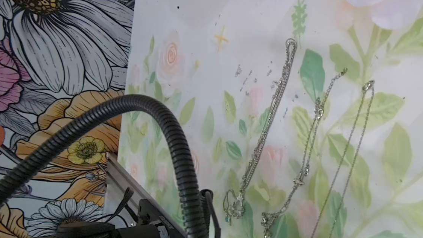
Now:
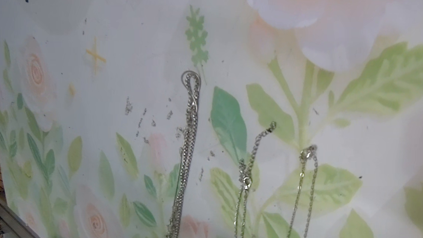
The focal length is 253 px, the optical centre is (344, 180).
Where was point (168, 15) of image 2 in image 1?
[281, 6]
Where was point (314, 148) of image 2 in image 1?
[372, 82]
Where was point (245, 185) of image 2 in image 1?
[318, 115]
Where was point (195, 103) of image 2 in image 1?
[290, 61]
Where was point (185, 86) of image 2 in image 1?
[285, 50]
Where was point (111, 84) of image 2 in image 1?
[229, 56]
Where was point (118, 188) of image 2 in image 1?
[216, 132]
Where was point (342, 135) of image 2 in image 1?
[393, 70]
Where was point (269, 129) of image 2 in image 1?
[341, 73]
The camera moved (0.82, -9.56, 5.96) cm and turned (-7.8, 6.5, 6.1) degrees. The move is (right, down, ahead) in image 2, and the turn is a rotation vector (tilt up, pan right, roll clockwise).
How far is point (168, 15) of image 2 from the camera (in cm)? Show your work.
In image 1: (281, 6)
Lens distortion: small, but non-square pixels can throw off triangulation
Depth: about 18.9 cm
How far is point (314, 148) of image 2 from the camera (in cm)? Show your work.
In image 1: (372, 82)
Lens distortion: small, but non-square pixels can throw off triangulation
Depth: about 15.5 cm
